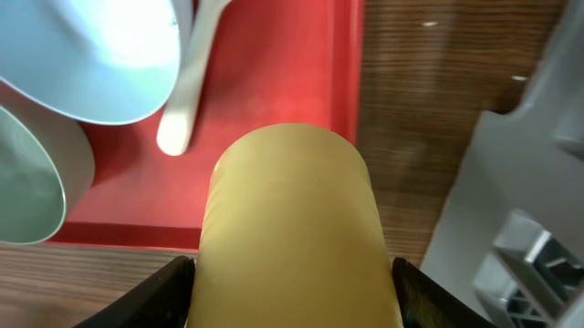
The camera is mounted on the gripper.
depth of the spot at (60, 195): 0.237 metres
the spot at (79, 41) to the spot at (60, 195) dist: 0.129 metres
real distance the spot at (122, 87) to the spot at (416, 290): 0.186 metres
